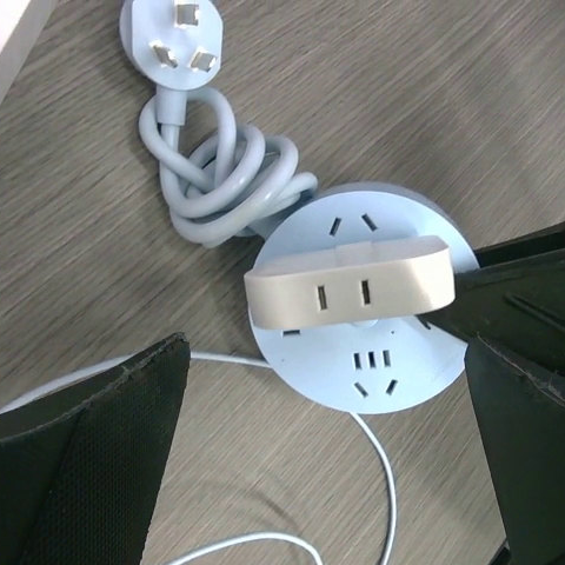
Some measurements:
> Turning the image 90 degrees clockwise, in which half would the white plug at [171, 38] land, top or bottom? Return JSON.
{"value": "top"}
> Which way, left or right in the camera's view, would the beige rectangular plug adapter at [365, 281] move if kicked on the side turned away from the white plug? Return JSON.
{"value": "left"}
